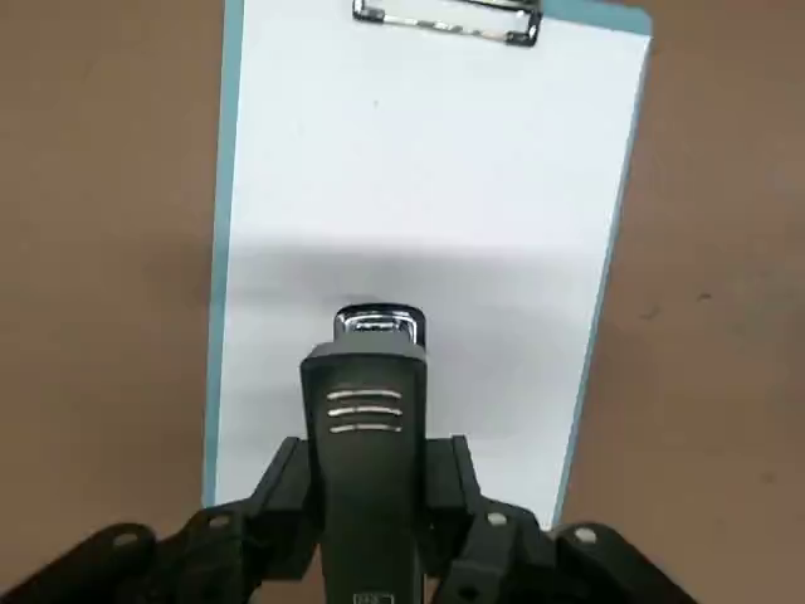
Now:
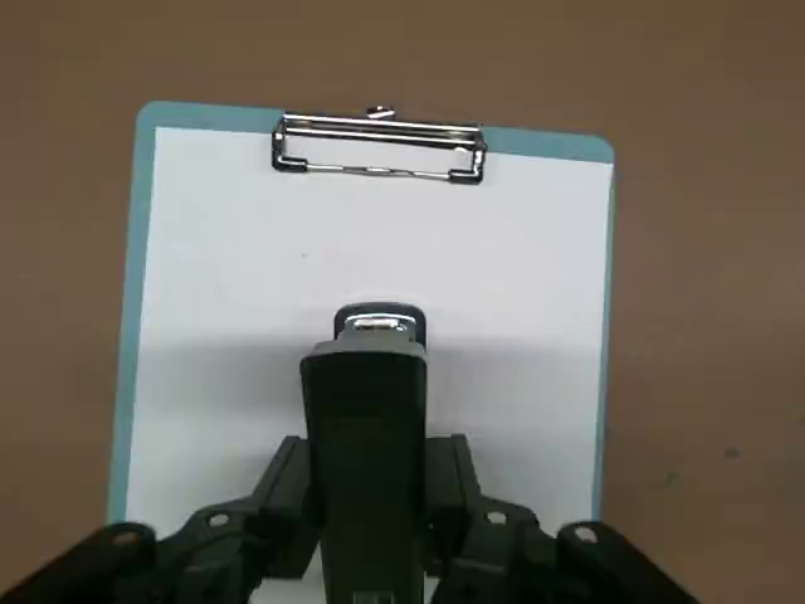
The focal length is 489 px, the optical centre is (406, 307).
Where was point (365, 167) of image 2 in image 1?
[433, 23]
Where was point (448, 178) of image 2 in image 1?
[505, 40]
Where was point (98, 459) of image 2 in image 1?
[202, 268]
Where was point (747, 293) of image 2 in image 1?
[744, 164]
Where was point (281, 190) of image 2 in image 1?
[358, 40]
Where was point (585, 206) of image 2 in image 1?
[620, 76]
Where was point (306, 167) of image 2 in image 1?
[382, 20]
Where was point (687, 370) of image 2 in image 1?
[683, 226]
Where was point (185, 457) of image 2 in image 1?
[273, 269]
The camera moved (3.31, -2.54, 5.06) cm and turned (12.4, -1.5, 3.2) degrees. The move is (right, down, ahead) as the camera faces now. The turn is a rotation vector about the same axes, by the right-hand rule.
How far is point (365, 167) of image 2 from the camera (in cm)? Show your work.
In image 1: (433, 23)
Lens distortion: small
Corrected for the turn = (433, 23) rotated by (-12.4, 1.5, -3.2) degrees = (431, 149)
Disparity in x = 431 − 365 = 66 px
Pixels from centre = 431 − 406 = 25 px
Depth = (focal length × move right − pixels from centre × move ahead) ÷ disparity = (489 × 3.31 − 25 × 5.06) ÷ 66 = (1618.59 − 126.5) ÷ 66 = 1492.09 ÷ 66 = 22.6 cm
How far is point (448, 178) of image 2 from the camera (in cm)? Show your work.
In image 1: (505, 40)
Lens distortion: small
Corrected for the turn = (505, 40) rotated by (-12.4, 1.5, -3.2) degrees = (498, 159)
Disparity in x = 498 − 448 = 50 px
Pixels from centre = 498 − 406 = 92 px
Depth = (focal length × move right − pixels from centre × move ahead) ÷ disparity = (489 × 3.31 − 92 × 5.06) ÷ 50 = (1618.59 − 465.52) ÷ 50 = 1153.07 ÷ 50 = 23.1 cm
